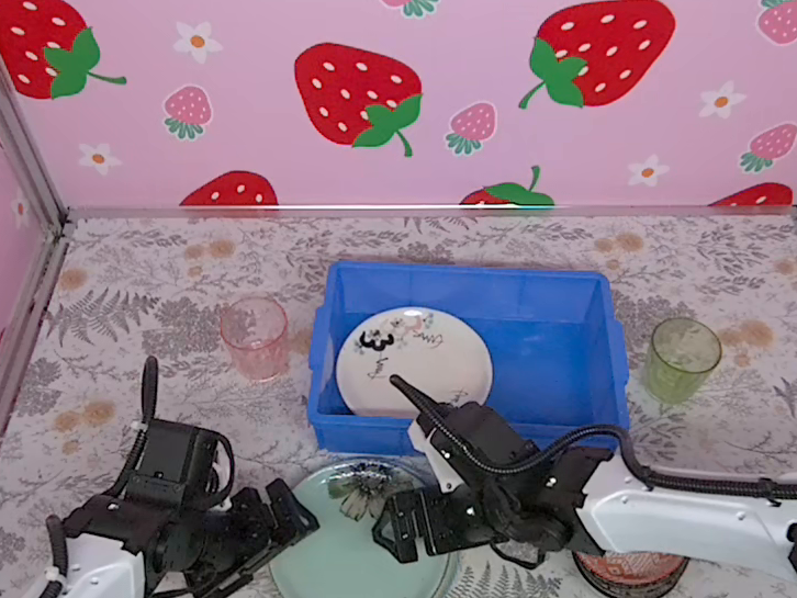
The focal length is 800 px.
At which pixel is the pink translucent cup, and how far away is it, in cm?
(257, 337), 108.9 cm
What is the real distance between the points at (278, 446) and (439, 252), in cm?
38.5
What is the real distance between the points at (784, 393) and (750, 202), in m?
0.37
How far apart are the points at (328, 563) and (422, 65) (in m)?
0.65
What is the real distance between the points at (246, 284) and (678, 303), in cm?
61.6
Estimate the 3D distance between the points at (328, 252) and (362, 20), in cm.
34.2
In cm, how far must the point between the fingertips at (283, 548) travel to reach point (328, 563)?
5.3
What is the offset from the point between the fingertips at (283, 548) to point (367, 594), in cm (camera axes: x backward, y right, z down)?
0.6, 8.9, 4.7
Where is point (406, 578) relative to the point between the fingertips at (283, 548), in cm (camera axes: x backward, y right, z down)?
-0.2, 13.1, 3.4
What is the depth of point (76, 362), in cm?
106.8
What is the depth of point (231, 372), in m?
1.06
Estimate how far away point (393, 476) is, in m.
0.94
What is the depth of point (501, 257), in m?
1.19
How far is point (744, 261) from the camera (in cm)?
118.6
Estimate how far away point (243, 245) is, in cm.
120.8
